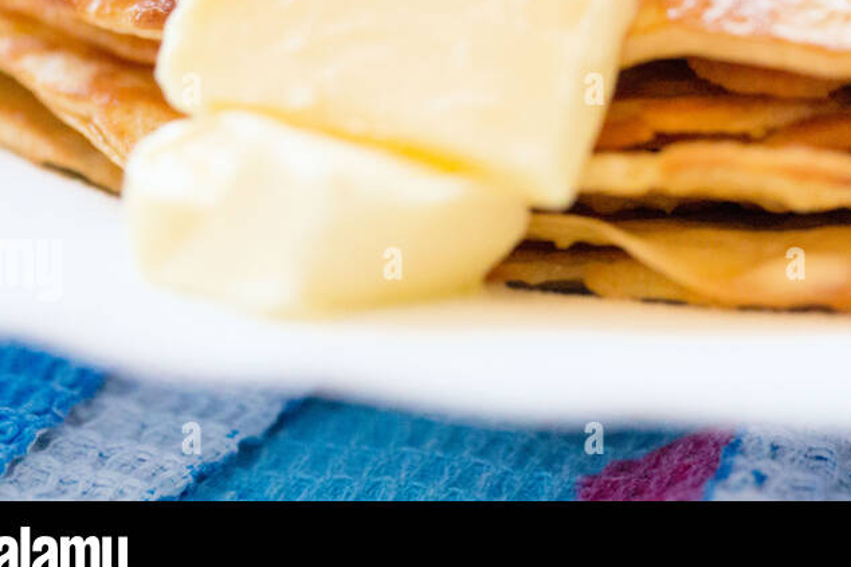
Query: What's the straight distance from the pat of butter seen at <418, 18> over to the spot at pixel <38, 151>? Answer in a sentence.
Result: The estimated distance from the spot at pixel <38, 151> to the pat of butter seen at <418, 18> is 1.4 in.
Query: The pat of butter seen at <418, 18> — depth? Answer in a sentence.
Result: Seen from the camera, the pat of butter seen at <418, 18> lies at a depth of 5.9 in.
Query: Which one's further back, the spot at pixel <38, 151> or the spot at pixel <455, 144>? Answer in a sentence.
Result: Of the spot at pixel <38, 151> and the spot at pixel <455, 144>, the one sitting further away is the spot at pixel <38, 151>.
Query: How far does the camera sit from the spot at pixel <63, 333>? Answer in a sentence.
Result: The spot at pixel <63, 333> has a depth from the camera of 5.7 in.
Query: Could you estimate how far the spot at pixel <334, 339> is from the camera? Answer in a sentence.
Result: By my estimate, the spot at pixel <334, 339> is 5.6 in from the camera.
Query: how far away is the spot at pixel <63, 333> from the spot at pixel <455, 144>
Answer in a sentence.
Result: The estimated distance from the spot at pixel <63, 333> to the spot at pixel <455, 144> is 1.0 in.
